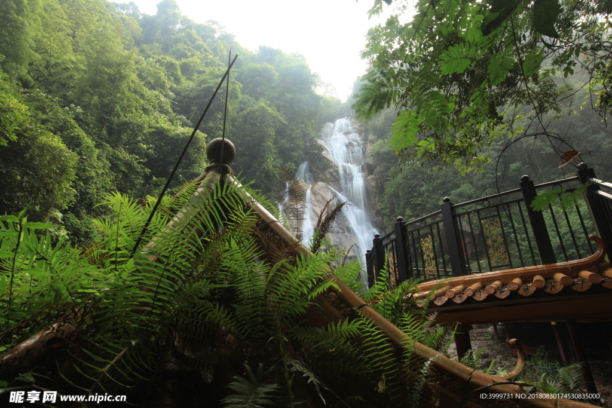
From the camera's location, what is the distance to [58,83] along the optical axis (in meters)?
12.3

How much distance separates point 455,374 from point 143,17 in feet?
133

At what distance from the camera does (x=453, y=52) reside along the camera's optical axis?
118cm

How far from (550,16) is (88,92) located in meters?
16.2

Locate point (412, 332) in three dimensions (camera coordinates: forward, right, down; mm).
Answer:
(787, 306, 371)

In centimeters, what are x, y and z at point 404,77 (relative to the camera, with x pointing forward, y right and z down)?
(152, 55, -70)

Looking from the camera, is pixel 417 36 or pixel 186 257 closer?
pixel 186 257

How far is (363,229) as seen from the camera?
18.6m

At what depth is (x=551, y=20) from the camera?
0.87 m

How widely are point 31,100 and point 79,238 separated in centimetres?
568

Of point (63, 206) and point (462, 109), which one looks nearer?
point (462, 109)

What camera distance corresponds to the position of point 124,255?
2.49 ft

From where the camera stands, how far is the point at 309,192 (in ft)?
57.7

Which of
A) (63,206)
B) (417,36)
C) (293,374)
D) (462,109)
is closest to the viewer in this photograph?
(293,374)

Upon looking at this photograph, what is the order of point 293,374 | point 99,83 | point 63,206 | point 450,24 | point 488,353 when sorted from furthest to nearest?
point 99,83 > point 488,353 > point 63,206 > point 450,24 > point 293,374

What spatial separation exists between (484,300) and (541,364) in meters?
6.67

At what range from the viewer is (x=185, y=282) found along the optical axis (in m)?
0.60

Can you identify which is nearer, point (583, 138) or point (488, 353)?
point (488, 353)

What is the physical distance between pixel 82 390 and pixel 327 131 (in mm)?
27671

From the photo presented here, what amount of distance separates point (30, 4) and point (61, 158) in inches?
308

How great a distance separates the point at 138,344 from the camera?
20.5 inches

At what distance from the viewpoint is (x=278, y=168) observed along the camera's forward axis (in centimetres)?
114

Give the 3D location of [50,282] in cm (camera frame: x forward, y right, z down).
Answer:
(55, -52, 16)
